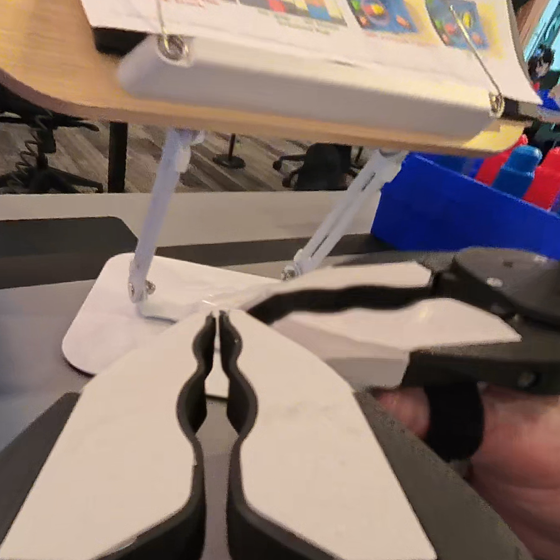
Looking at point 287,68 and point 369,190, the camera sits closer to point 287,68.
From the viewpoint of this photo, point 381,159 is 31.6 centimetres away.
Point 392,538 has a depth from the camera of 6.4 centimetres.
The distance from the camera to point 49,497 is 6.2 centimetres.
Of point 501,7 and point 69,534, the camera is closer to point 69,534.
